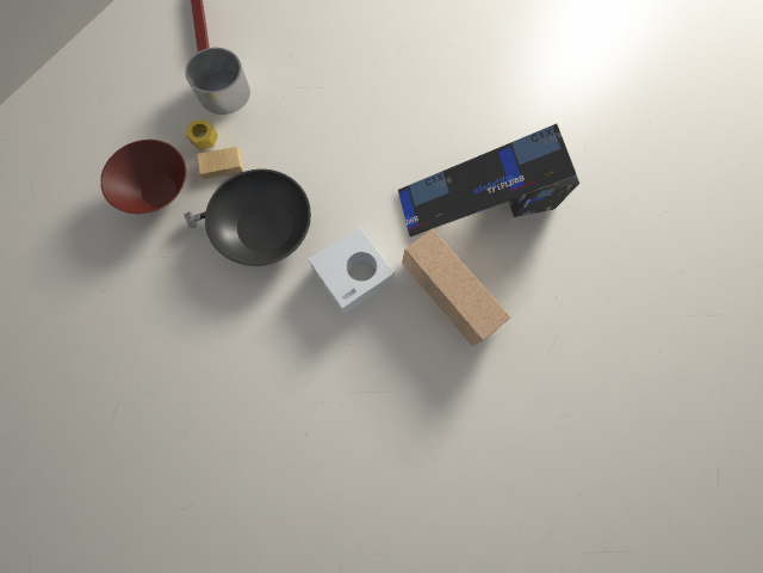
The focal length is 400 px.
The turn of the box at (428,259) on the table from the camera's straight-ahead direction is 43°.
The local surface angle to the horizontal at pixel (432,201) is 26°.
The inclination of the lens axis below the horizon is 75°.
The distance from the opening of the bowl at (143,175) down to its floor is 35 millimetres.
